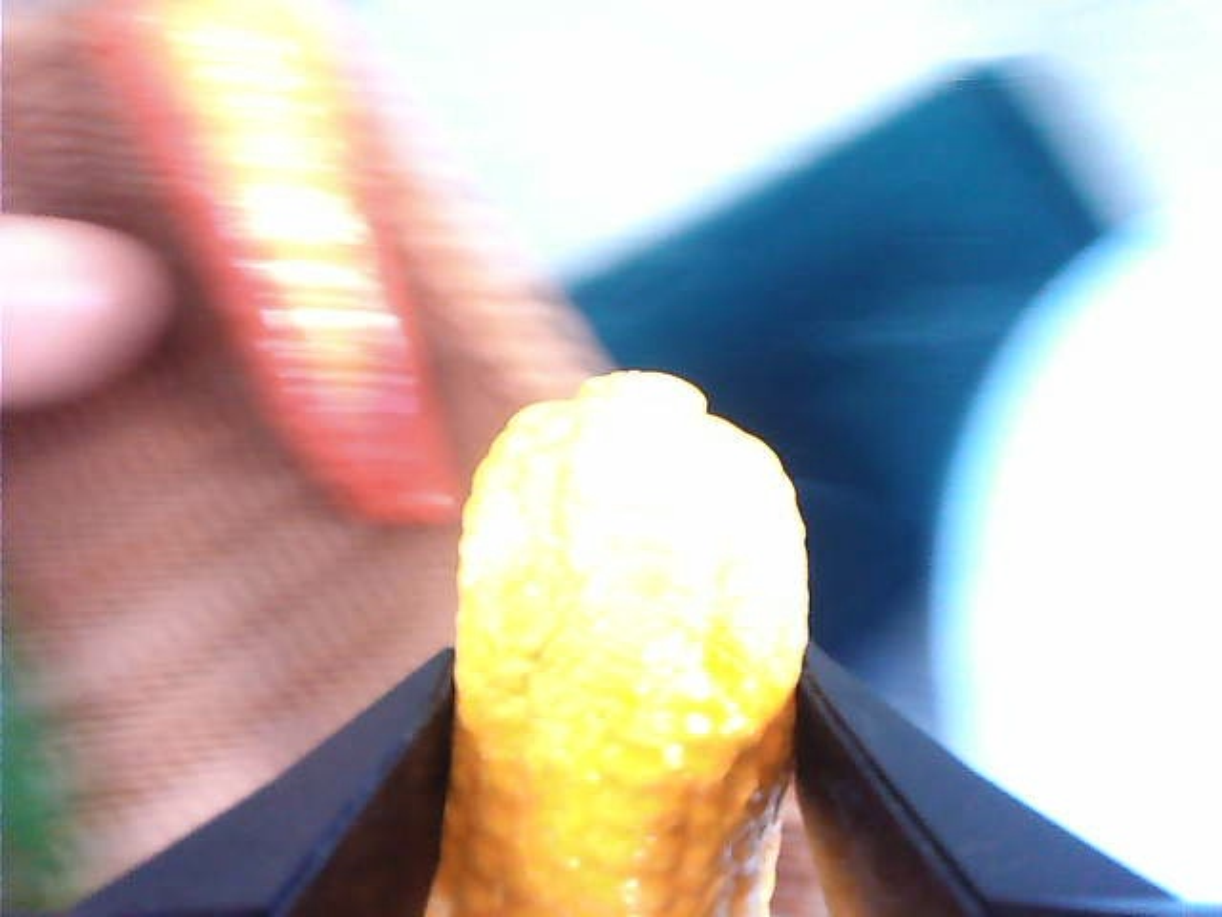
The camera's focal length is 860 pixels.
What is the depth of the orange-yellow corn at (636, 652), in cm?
10.0
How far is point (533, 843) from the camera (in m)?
0.09
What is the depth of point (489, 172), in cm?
29.7
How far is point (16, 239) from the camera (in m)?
0.21
